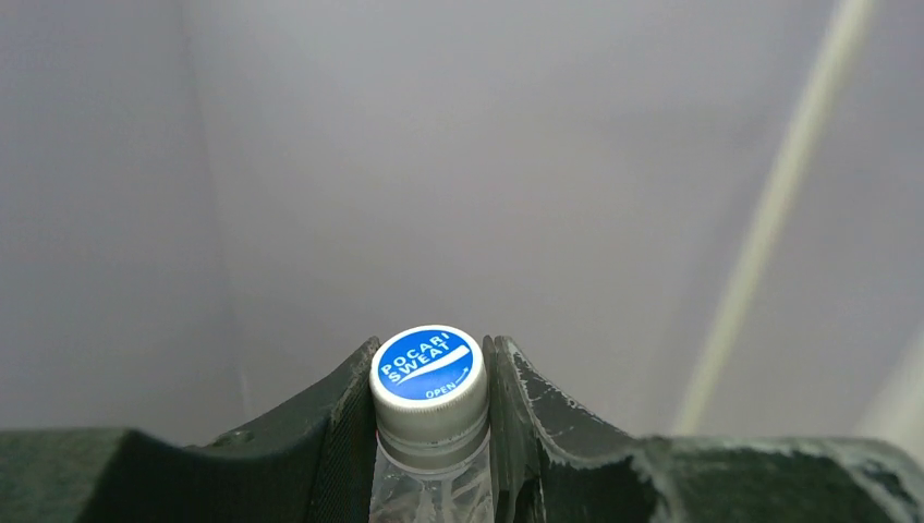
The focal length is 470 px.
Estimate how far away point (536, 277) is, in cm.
60.0
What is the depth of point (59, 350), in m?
0.425
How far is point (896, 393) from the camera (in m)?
0.584
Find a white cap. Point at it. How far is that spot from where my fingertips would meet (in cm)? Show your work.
Where the fingertips would meet: at (443, 342), depth ~ 14.8 cm
White cap: at (428, 378), depth ~ 11.3 cm
Ahead = object depth - fingertip depth = 11.3 - 14.8 = -3.5 cm
Right of the fingertips ~ -0.2 cm
Down from the fingertips ~ 0.3 cm
Total distance = sqrt(ahead**2 + right**2 + down**2) = sqrt((-3.5)**2 + (-0.2)**2 + 0.3**2) = 3.5 cm
